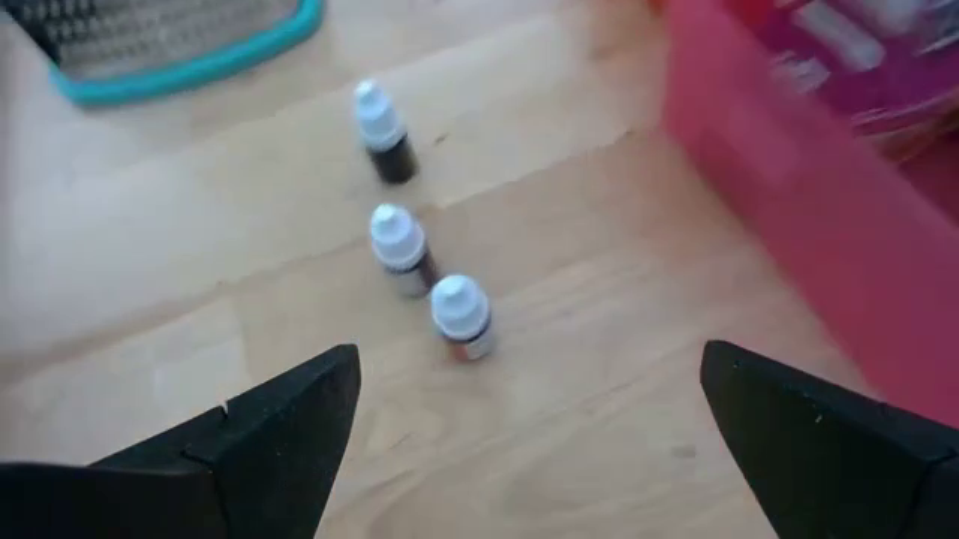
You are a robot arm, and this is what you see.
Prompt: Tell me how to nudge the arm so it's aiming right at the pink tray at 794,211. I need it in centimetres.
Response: right by 9.4 cm, then up by 2.0 cm

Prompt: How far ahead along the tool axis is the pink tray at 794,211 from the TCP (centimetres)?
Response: 6.2 cm

